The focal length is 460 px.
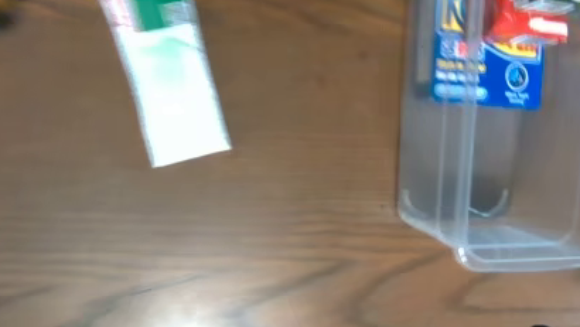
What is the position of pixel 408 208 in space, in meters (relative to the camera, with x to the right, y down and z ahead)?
(0.095, 0.037, 0.369)

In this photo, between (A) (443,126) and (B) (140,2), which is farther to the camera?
(A) (443,126)

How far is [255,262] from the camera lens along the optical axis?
34.6cm

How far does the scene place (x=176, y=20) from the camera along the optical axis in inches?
11.59

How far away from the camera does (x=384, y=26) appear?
14.26 inches

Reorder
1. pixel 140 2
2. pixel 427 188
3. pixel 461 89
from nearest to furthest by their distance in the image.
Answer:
pixel 140 2
pixel 461 89
pixel 427 188

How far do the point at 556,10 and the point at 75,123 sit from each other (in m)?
0.33

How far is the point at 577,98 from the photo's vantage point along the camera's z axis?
0.34 meters

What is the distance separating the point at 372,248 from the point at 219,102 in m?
0.17

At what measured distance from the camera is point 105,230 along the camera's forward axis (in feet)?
1.04

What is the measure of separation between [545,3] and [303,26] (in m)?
0.16

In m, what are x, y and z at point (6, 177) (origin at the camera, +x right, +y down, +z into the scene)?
(-0.187, 0.009, 0.301)

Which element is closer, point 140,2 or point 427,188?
point 140,2

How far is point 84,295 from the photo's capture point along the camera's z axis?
1.038 feet

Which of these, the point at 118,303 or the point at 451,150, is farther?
the point at 118,303

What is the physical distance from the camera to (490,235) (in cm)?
34.7

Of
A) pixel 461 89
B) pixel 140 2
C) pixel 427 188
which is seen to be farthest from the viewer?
pixel 427 188

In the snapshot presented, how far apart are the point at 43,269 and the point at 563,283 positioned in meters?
0.44

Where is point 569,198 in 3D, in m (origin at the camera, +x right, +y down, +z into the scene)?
(0.206, 0.026, 0.336)

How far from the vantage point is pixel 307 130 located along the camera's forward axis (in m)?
0.35

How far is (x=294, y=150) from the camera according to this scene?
1.147 feet

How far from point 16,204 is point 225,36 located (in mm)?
183

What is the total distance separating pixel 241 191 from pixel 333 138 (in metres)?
0.08
